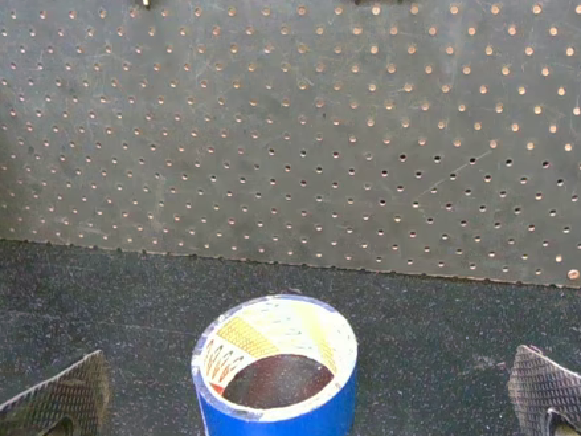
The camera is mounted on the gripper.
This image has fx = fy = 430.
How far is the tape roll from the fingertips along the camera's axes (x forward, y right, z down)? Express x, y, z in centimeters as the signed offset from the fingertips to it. 18.6, -2.3, 5.4
